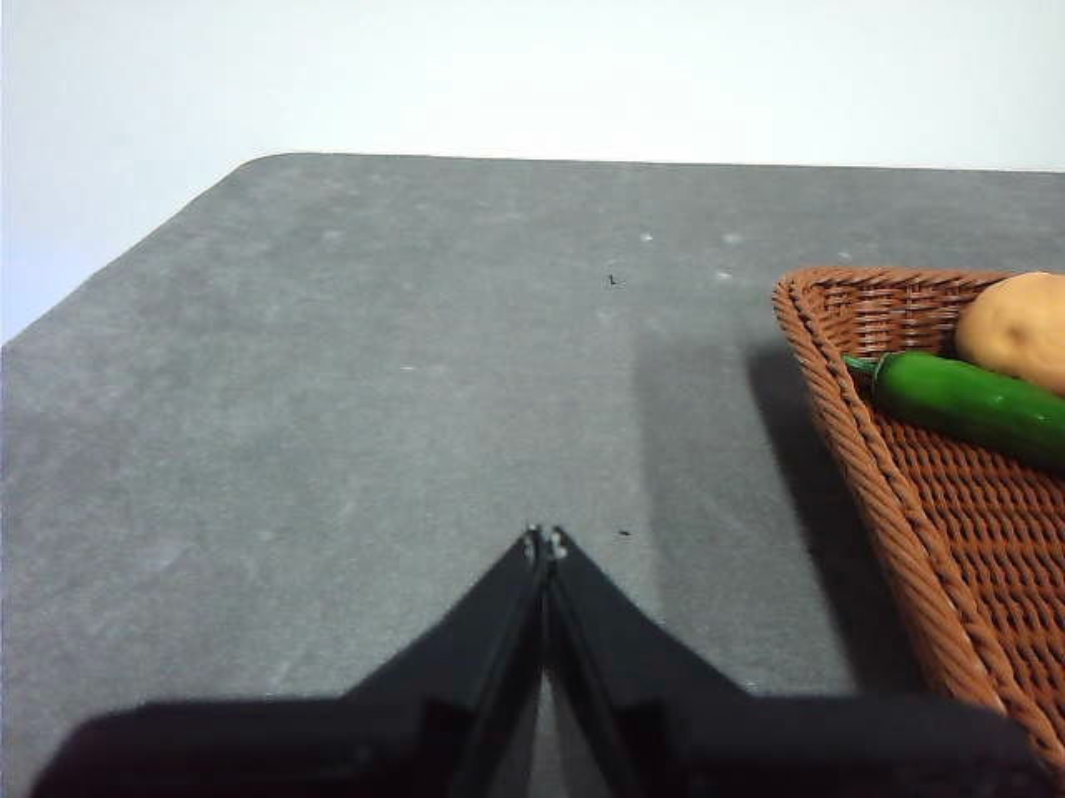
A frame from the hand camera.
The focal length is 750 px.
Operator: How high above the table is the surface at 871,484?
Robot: It's 62 millimeters up.
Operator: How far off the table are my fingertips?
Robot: I'd estimate 118 millimeters.
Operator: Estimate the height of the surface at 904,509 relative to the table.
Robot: It's 64 millimeters up.
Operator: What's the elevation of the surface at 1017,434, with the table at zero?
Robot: Its height is 39 millimeters.
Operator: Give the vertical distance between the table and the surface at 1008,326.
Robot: It's 61 millimeters up.
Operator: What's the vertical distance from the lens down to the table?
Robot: It's 211 millimeters up.
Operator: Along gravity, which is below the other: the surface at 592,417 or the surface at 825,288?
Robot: It's the surface at 592,417.
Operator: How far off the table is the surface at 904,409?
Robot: Its height is 33 millimeters.
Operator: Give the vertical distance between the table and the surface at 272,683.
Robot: It's 0 millimeters up.
